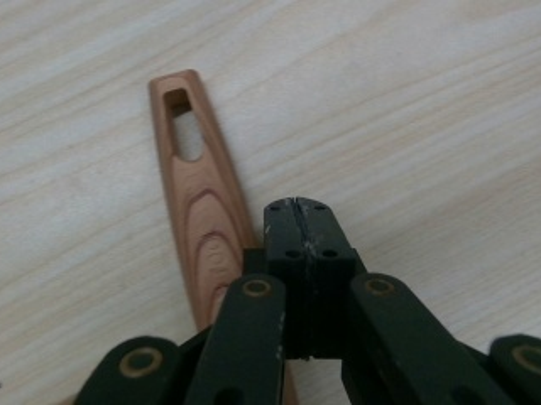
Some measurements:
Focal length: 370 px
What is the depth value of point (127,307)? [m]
Around 0.120 metres
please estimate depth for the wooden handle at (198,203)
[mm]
Around 112 millimetres
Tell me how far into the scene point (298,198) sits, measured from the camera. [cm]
Around 11.4 centimetres
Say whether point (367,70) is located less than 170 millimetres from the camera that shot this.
Yes
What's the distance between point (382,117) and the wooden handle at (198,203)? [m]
Around 0.067 metres
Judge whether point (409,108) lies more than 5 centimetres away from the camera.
Yes
